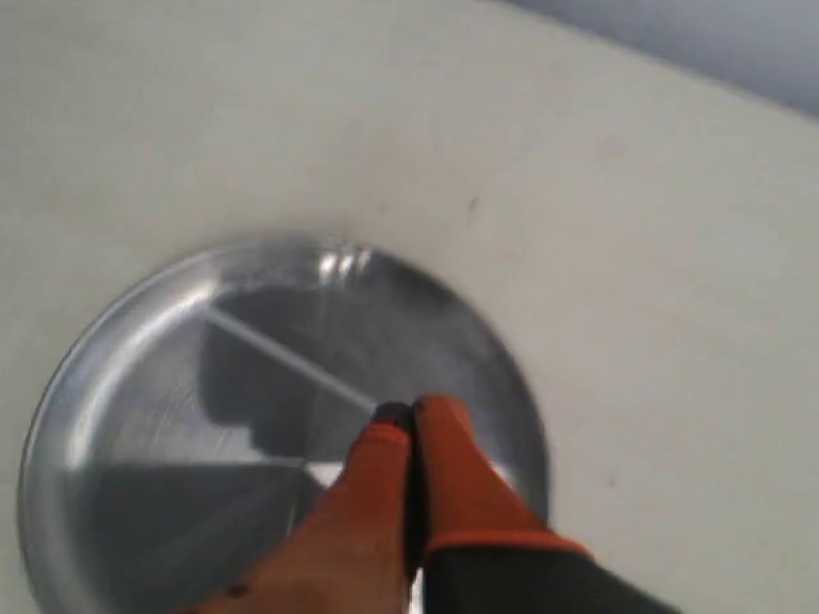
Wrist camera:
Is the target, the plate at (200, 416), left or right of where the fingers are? left
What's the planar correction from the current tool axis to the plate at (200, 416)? Left by 10.9 centimetres, down by 10.8 centimetres.
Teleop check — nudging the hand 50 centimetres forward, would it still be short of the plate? Nope.
